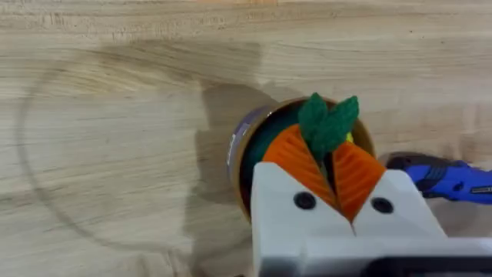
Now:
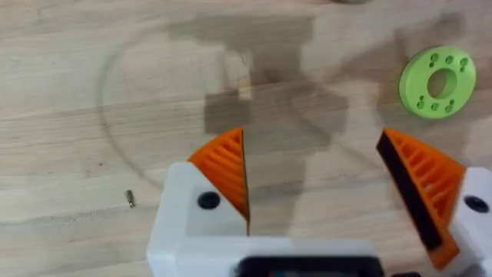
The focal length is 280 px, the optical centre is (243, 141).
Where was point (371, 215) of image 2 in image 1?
out of view
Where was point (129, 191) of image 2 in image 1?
out of view
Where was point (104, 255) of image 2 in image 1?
out of view
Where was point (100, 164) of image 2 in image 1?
out of view
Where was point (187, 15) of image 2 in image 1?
[106, 221]
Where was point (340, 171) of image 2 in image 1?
out of view
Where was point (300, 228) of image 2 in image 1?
out of view
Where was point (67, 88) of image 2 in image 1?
out of view
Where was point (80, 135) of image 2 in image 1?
out of view
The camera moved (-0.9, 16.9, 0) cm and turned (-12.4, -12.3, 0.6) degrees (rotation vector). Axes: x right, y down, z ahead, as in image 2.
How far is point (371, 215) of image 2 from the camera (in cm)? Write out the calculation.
In image 1: out of view, so can't triangulate
Estimated depth ~ 43.9 cm
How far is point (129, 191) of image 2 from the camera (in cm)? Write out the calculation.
In image 1: out of view, so can't triangulate
Estimated depth ~ 40.3 cm
